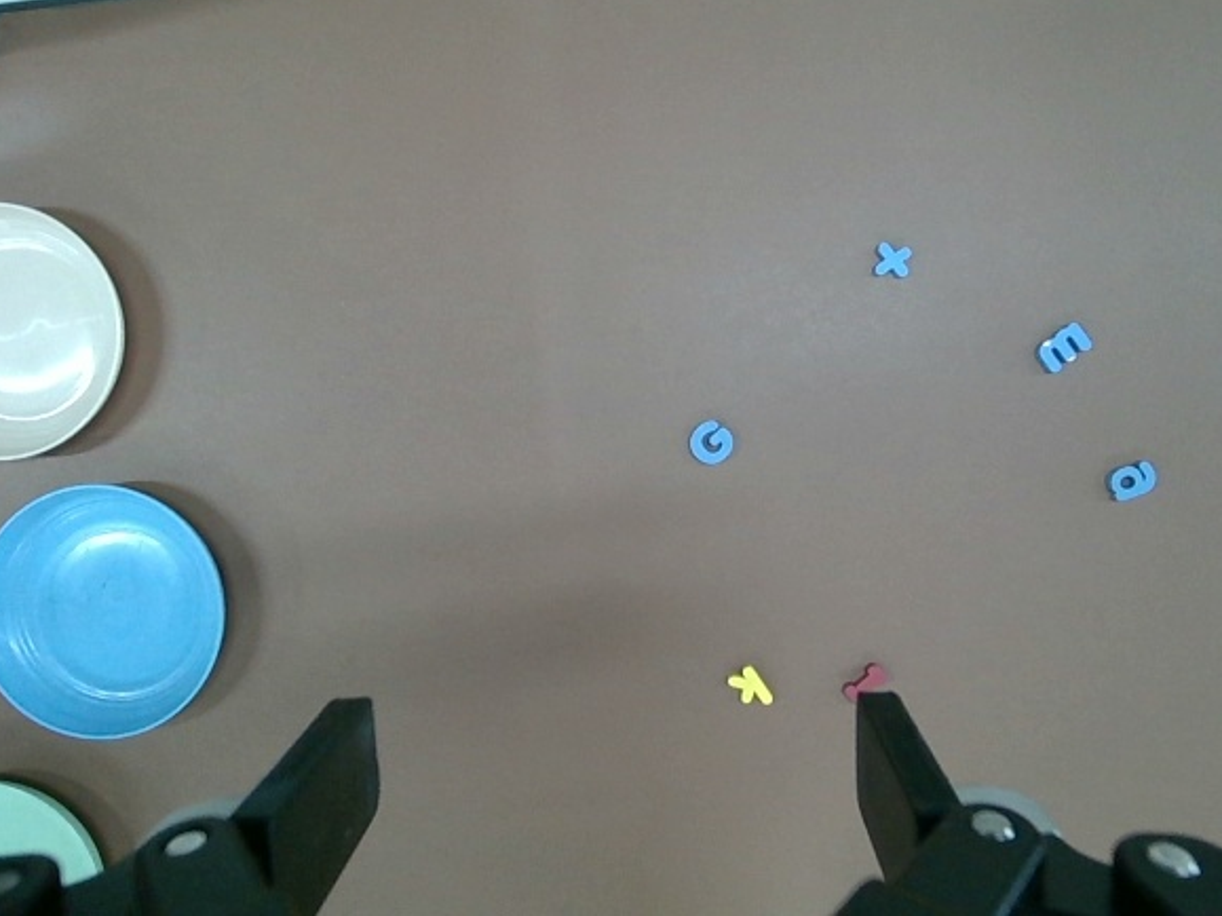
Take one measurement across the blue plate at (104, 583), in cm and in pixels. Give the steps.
Actual span ≈ 19.7 cm
Edge pixels: (107, 486), (107, 737)
Span in the image = 737 - 486 = 251 px
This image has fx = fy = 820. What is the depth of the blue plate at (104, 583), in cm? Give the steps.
Distance = focal length · actual span / span in the image = 820 · 19.7 / 251 = 64.4 cm
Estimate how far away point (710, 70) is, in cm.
61.9
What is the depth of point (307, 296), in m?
0.638
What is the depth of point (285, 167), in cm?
63.6
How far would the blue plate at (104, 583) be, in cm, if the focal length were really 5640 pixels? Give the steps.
Distance = focal length · actual span / span in the image = 5640 · 19.7 / 251 = 442.7 cm
